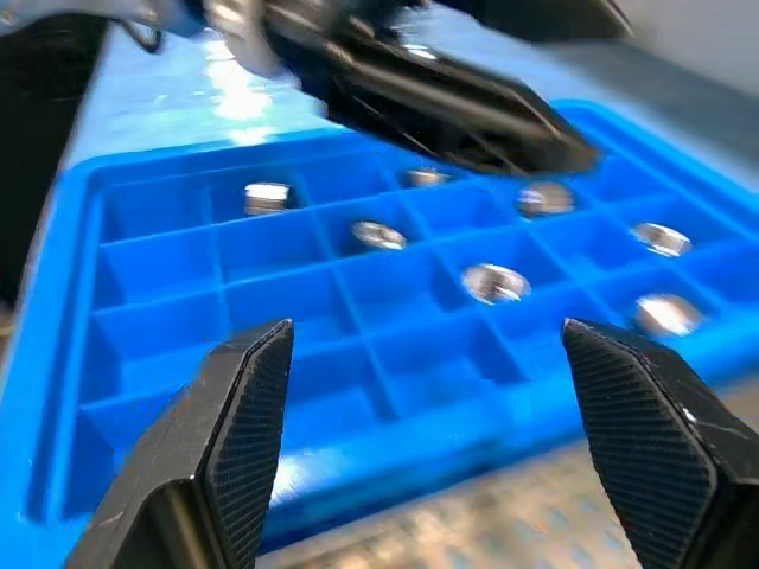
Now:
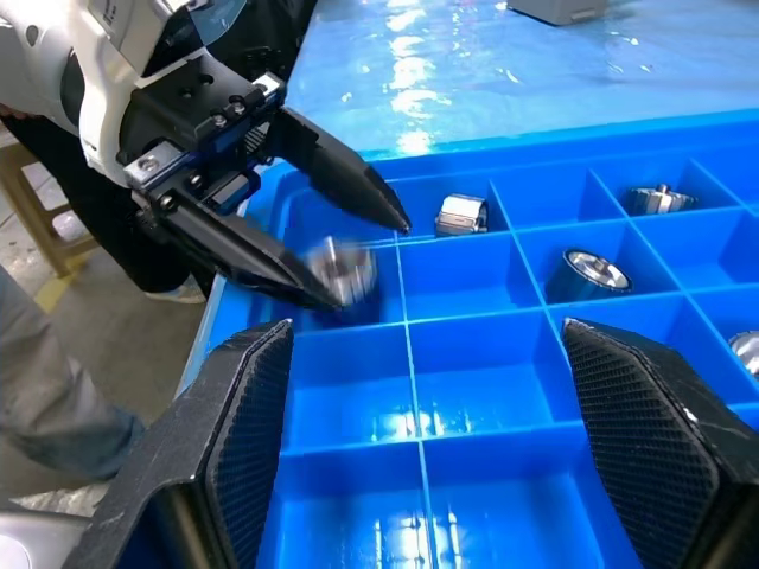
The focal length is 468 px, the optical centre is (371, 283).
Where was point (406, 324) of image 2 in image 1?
[221, 288]
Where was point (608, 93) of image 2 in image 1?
hidden
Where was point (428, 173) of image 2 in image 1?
[237, 163]
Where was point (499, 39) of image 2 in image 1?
hidden
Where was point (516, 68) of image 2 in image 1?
hidden
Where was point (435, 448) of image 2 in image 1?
hidden
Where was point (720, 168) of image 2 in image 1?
hidden
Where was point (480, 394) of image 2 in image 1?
hidden
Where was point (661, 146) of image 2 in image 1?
hidden
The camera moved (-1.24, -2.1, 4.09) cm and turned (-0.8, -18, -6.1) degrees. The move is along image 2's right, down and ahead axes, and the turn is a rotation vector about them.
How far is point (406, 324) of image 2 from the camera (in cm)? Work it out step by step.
In image 1: (221, 288)
Lens distortion: small
Without the rotation = (221, 288) rotated by (0.8, 18, 6.1) degrees = (373, 274)
Parallax in y = 274 - 324 = -50 px
Pixels from centre = 274 - 283 = -9 px
Depth = (focal length * move down - pixels from centre * move ahead) / parallax = (468 * (-2.1) - (-9) * 4.09) / (-50) = (-982.8 - (-36.81)) / (-50) = -945.99 / (-50) = 18.9 cm
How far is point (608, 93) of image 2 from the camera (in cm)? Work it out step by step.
In image 1: hidden, so can't triangulate
Depth ~ 40.7 cm
